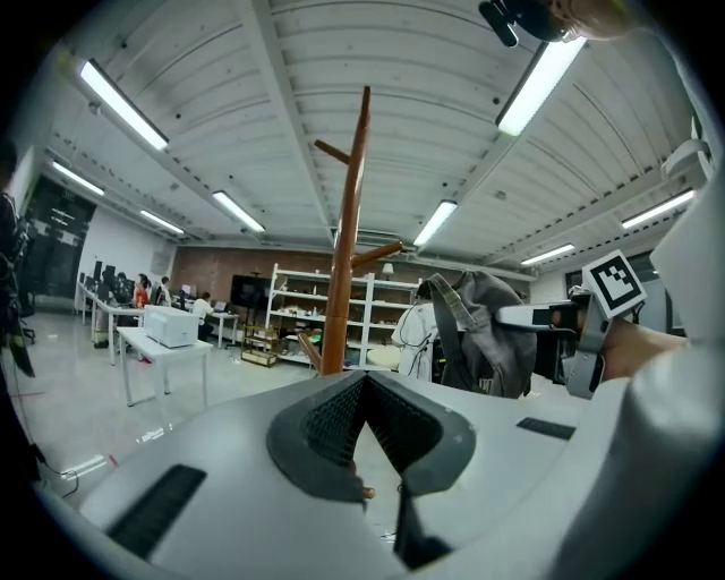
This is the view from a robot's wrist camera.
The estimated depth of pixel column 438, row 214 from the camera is 1.92 m.
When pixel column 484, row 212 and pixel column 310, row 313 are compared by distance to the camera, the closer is pixel column 484, row 212.
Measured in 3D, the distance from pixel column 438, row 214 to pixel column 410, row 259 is 1.79 m.
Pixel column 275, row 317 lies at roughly 3.31 m from the camera.
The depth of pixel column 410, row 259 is 3.69 m.
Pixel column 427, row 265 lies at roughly 3.75 m from the camera.
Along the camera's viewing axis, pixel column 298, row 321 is 3.31 m out.
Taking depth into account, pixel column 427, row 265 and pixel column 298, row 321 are 3.05 m apart.
